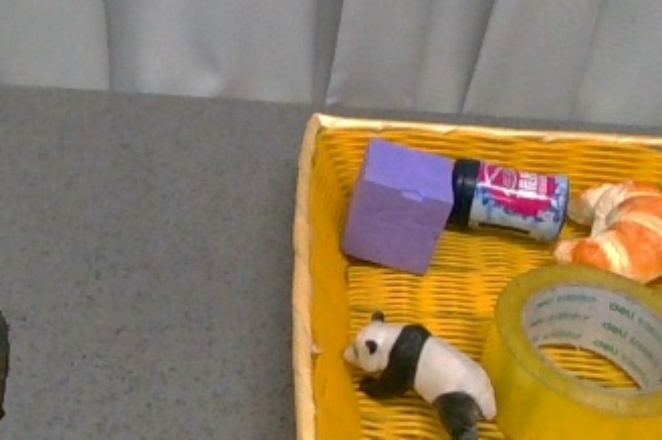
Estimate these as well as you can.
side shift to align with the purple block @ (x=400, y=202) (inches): right: 3.0
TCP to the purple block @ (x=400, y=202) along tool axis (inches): 14.0
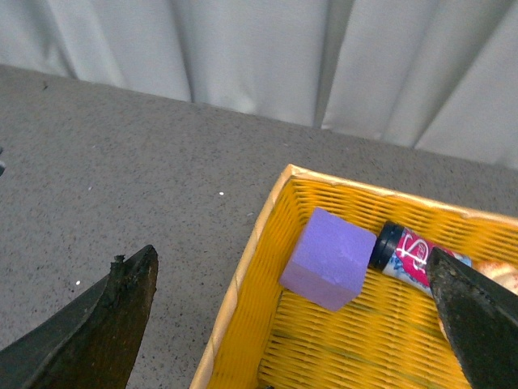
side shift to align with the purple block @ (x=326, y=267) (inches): right: 1.7
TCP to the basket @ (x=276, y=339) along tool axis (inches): 4.1
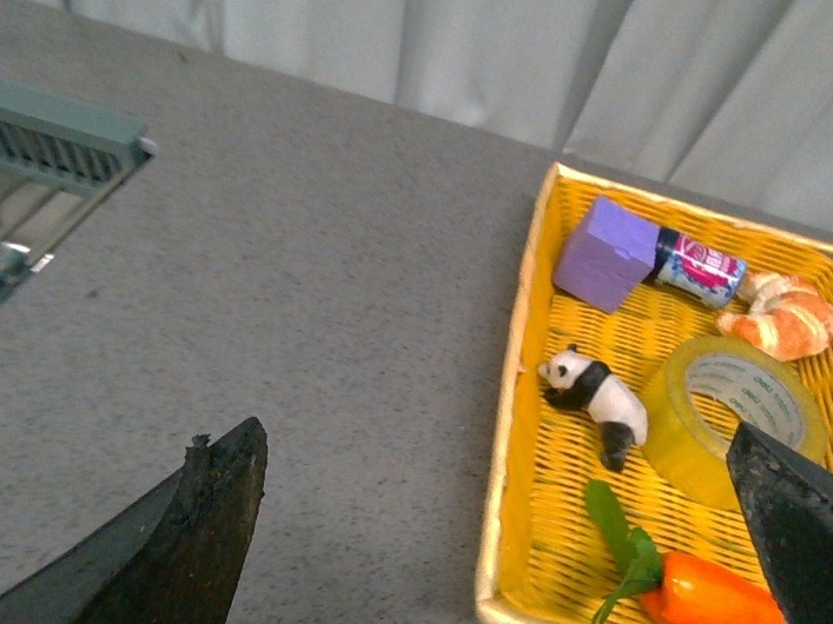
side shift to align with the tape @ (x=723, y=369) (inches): right: 7.8
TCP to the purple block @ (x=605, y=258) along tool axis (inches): 12.7
